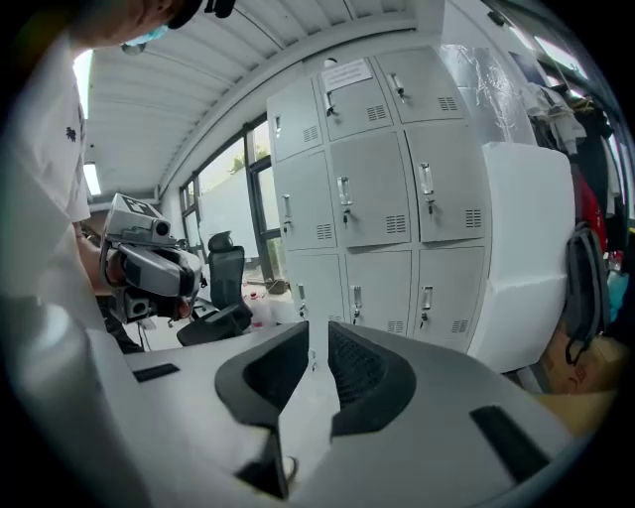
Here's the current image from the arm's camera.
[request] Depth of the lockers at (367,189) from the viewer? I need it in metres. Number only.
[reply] 0.520
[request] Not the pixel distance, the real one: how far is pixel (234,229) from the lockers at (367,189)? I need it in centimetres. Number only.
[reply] 209.0
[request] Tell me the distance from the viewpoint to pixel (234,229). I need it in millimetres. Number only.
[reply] 2058
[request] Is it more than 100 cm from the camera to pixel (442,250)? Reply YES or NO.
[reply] NO
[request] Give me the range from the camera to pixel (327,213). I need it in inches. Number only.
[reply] 24.6
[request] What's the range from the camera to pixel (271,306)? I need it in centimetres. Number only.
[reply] 149.7
